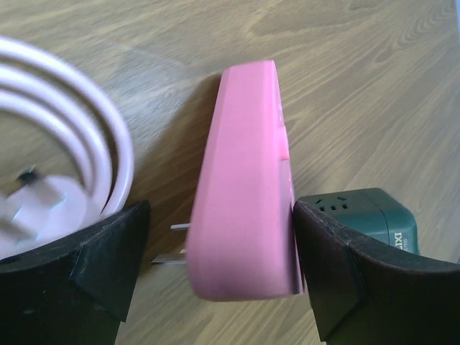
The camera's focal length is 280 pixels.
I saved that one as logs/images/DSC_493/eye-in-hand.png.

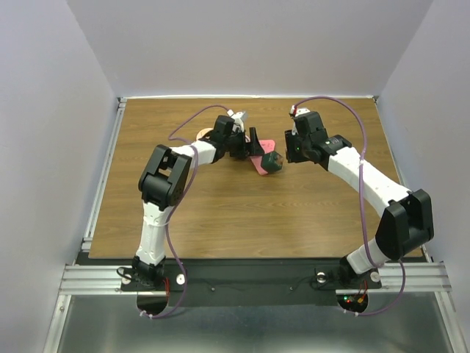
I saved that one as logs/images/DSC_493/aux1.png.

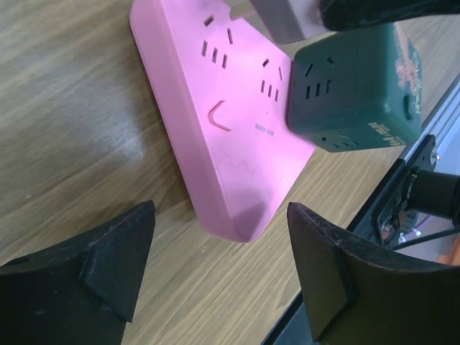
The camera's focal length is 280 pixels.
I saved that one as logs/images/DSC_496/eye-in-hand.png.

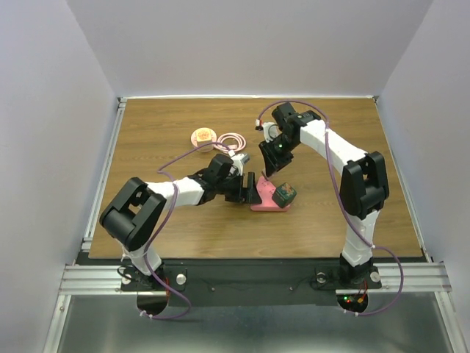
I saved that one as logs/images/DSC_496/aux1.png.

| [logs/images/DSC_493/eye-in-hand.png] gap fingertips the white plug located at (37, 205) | 8.3cm. |
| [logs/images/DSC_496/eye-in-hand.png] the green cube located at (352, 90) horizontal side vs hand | Right. |
